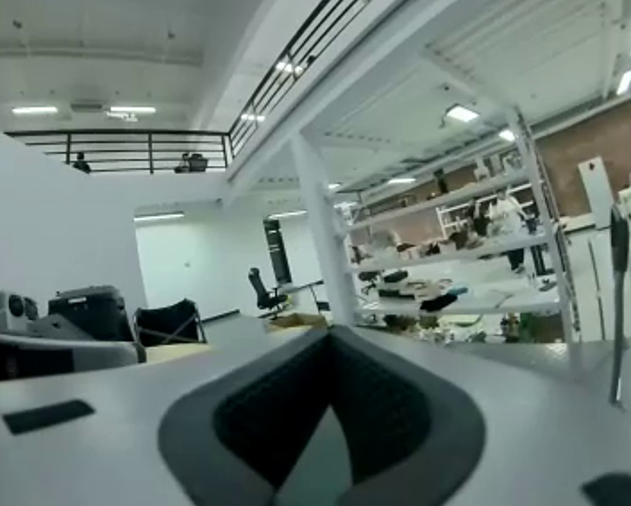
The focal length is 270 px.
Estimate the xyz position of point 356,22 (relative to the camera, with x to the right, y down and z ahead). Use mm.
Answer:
(334, -1885, 1696)

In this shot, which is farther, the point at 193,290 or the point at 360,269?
the point at 193,290

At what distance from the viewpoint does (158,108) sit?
670.8 cm

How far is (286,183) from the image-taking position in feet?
18.237

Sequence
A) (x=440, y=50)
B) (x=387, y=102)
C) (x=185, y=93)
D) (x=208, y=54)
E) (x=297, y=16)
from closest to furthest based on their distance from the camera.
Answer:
(x=440, y=50) → (x=387, y=102) → (x=297, y=16) → (x=208, y=54) → (x=185, y=93)

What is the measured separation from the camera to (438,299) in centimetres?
216.2

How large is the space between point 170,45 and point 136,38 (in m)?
0.795

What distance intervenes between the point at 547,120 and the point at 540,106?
0.815m

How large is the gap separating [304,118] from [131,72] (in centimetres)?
578.2

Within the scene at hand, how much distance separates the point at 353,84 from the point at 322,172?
106.5 centimetres

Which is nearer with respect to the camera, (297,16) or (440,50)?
(440,50)

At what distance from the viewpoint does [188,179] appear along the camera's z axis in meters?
4.550

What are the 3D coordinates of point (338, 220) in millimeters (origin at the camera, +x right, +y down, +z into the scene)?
(256, -351, 2943)

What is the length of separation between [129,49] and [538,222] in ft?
25.284

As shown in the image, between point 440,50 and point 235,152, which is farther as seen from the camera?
point 235,152

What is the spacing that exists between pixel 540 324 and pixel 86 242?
396.9cm

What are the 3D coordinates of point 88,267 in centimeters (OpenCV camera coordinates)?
(-220.2, 23.1, 223.5)

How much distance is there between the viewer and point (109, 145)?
13.579 ft

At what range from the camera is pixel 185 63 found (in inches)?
205.81

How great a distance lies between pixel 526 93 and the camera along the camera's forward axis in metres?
3.072

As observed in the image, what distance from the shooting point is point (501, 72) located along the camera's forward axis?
2.453 metres

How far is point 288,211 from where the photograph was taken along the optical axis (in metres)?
7.435

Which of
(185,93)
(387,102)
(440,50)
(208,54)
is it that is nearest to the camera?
(440,50)
